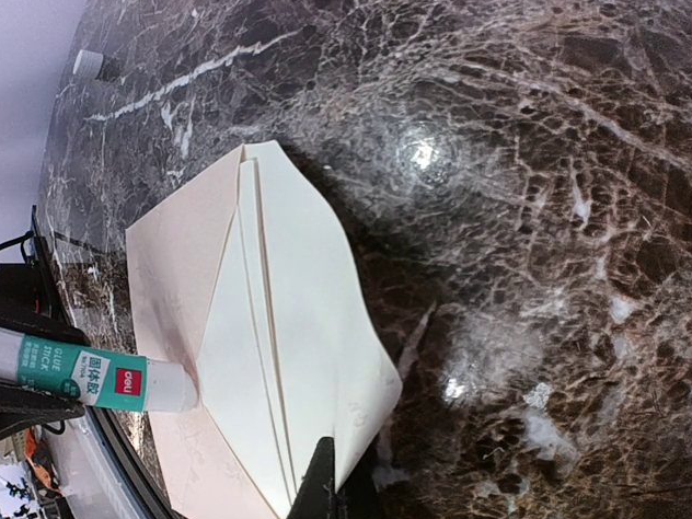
Checking point column 232, row 78 against point column 110, row 180, the farther from the camera turns out to be point column 110, row 180.
Checking point column 406, row 441 against point column 254, row 446, the farther from the camera turns out to be point column 254, row 446.
The estimated depth of point column 325, row 401 from the camera is 0.096 m.
